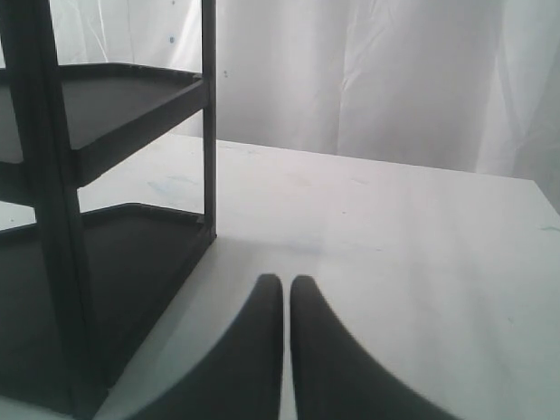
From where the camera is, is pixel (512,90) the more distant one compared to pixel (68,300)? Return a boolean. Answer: True
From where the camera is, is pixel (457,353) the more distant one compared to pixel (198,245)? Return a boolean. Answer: False
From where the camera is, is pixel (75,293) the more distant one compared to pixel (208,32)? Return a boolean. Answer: False
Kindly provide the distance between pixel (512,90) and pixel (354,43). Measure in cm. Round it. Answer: 25cm
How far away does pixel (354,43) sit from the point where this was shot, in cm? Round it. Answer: 70cm
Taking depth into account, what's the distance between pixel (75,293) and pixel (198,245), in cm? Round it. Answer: 20cm
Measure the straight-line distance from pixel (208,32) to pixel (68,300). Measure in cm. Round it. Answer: 25cm
